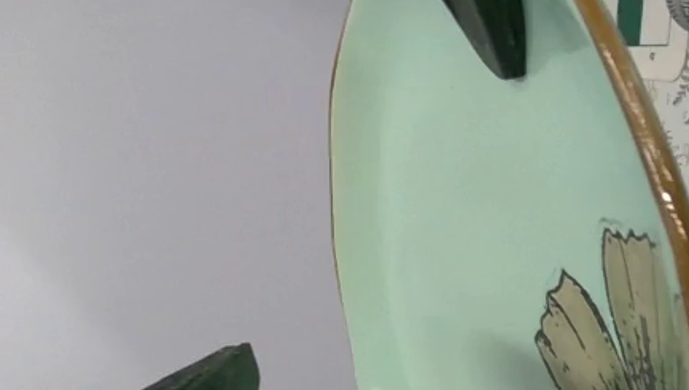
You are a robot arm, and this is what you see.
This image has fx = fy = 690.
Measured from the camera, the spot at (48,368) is 69.9 centimeters away.
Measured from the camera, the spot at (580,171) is 12.2 centimeters away.
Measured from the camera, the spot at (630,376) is 10.9 centimeters away.
